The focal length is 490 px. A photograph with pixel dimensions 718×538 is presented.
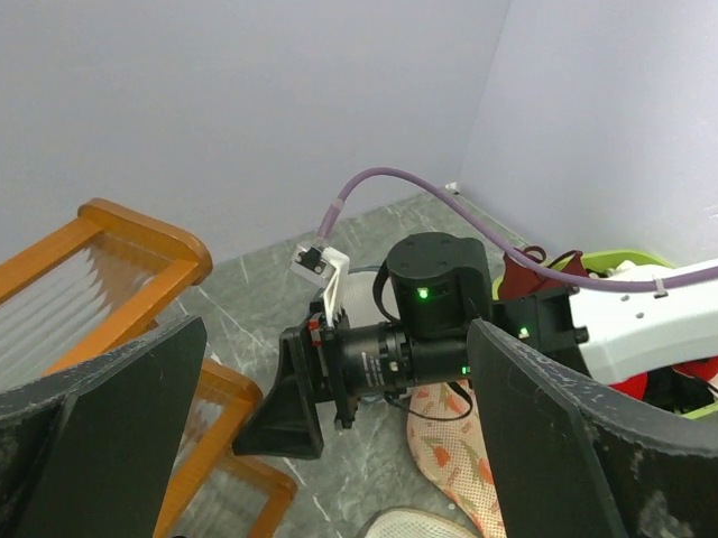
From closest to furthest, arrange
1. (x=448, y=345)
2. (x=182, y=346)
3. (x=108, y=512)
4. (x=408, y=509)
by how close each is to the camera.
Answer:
(x=108, y=512), (x=182, y=346), (x=448, y=345), (x=408, y=509)

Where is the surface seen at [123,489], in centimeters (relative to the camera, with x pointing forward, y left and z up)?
(9.9, 4.9, -4.6)

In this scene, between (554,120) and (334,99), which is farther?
(554,120)

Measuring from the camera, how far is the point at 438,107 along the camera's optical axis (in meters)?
0.89

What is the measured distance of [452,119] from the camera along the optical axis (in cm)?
93.4

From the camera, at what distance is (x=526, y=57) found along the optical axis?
2.820 feet

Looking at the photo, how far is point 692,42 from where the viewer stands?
0.67 metres

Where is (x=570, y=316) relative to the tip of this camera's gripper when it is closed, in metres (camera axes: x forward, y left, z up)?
(0.206, -0.162, -0.017)

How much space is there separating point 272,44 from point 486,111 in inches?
19.60

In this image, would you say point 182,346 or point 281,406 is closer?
point 182,346

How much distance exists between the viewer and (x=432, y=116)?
893mm

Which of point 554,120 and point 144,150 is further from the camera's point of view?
point 554,120

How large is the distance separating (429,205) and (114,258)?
2.333 ft

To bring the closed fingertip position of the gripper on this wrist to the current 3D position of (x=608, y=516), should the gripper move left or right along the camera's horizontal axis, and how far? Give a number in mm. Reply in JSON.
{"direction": "right", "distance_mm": 43}

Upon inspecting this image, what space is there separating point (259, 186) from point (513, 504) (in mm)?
680

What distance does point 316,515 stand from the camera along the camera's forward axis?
497 millimetres

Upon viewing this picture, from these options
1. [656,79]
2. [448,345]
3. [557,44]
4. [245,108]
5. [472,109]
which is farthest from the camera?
[472,109]

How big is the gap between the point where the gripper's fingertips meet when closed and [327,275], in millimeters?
249

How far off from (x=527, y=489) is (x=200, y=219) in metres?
0.67

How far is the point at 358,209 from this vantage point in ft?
2.98

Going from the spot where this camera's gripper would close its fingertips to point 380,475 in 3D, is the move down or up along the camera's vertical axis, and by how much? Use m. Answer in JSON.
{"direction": "down", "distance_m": 0.213}

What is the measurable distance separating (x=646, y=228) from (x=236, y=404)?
722 millimetres

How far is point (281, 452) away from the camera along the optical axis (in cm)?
38.3

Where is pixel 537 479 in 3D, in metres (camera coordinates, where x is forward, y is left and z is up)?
(0.093, -0.035, -0.041)

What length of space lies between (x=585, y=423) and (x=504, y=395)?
3.8 cm

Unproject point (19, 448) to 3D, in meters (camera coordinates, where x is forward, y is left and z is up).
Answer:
(0.068, 0.049, -0.026)

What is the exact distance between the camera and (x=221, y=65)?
1.947 ft
